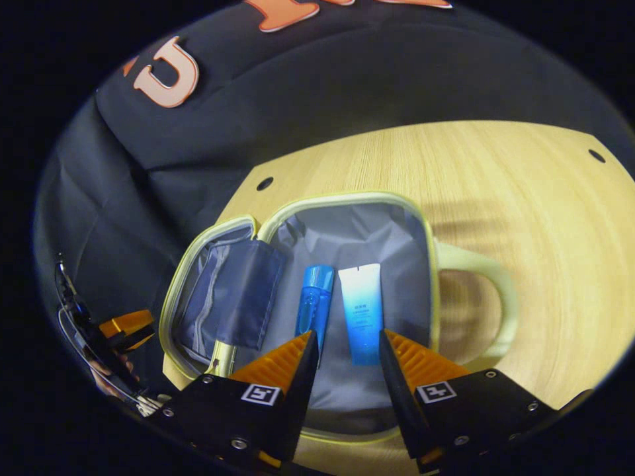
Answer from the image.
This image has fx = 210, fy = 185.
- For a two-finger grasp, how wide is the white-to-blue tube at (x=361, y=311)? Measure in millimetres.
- It's about 38 millimetres across.
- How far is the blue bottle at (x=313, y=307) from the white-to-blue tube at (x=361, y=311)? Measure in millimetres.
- Just about 52 millimetres.
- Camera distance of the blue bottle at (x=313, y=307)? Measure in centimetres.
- Its depth is about 21.7 centimetres.
